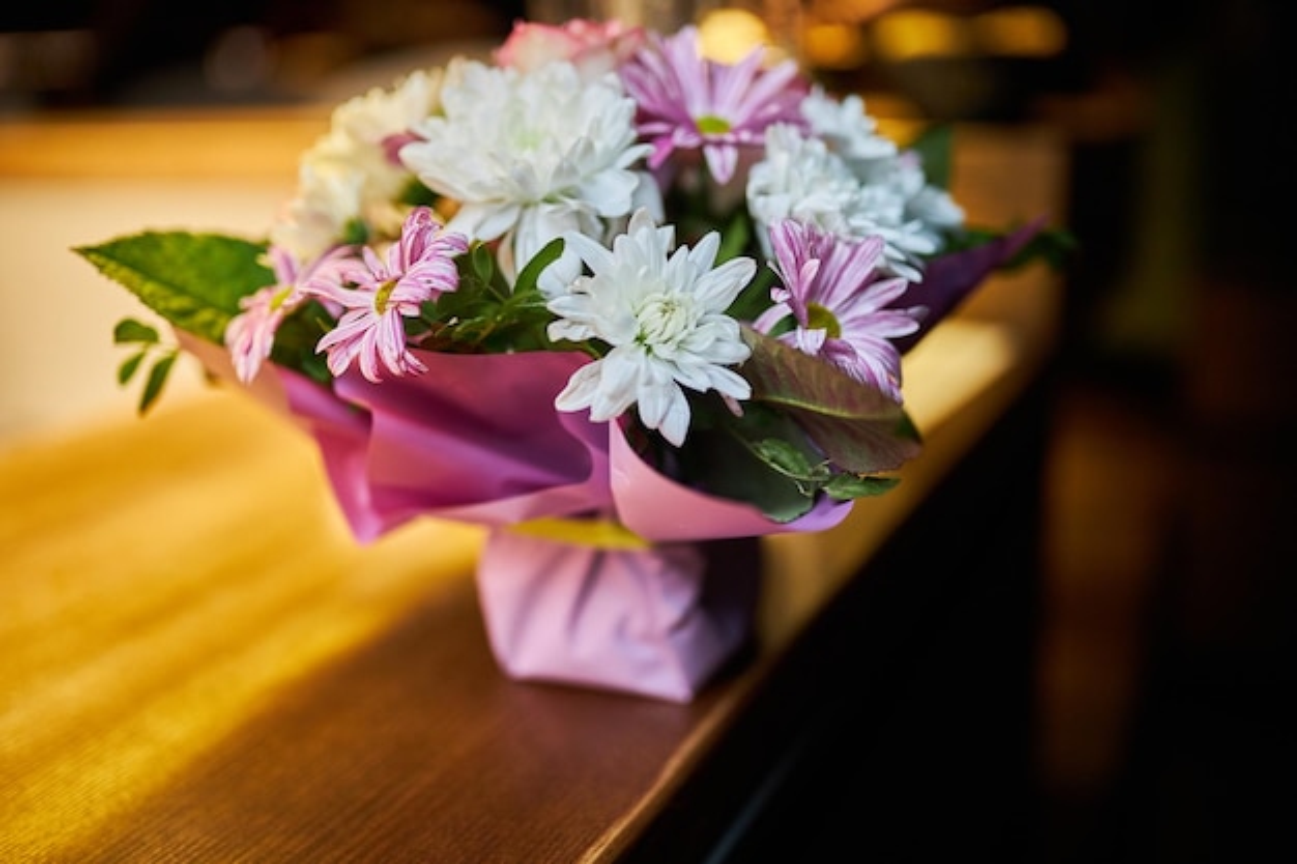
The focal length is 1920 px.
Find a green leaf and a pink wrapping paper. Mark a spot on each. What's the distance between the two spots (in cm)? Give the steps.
Green leaf: at (185, 276), depth ≈ 60.3 cm
Pink wrapping paper: at (560, 473), depth ≈ 58.6 cm
Offset in the image plane ≈ 13.4 cm
Depth offset = 60.3 − 58.6 = 1.7 cm
Total distance = √(offset in the image plane² + depth offset²) = √(13.4² + 1.7²) = 13.5 cm
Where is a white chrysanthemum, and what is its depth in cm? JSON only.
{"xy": [529, 154], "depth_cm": 54.1}
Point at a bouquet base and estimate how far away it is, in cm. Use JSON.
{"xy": [618, 612], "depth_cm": 60.7}
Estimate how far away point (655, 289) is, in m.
0.51
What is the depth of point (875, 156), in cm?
59.3
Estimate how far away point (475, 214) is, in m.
0.55
